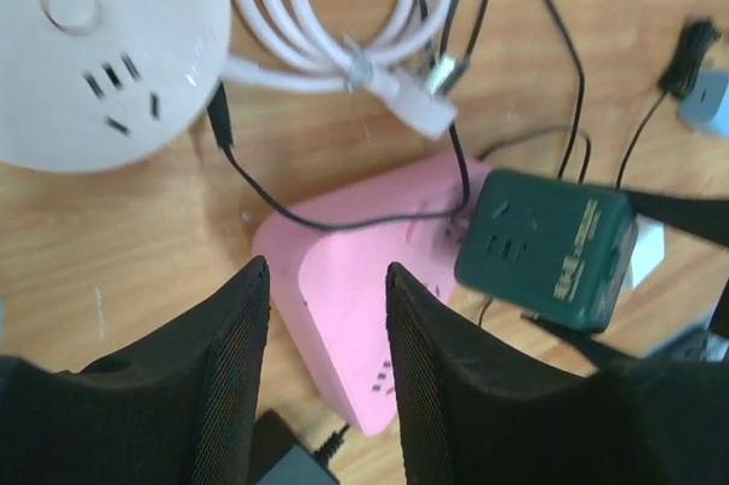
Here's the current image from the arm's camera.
Could you tell me how far to the left or right the green charger is from the fingers?
[A] left: 8.7 cm
[B] right: 8.7 cm
Answer: B
Looking down the gripper's axis, how far ahead of the tips is the green charger?
[A] 7.7 cm
[B] 1.8 cm
[C] 3.7 cm
Answer: C
